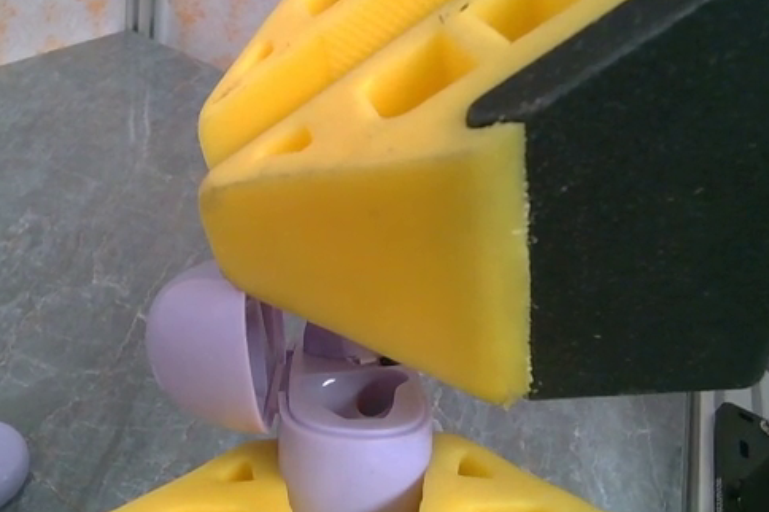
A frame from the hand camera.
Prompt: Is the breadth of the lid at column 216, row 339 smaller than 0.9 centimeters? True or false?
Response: False.

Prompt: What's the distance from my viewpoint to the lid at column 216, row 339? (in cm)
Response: About 7.8 centimeters.

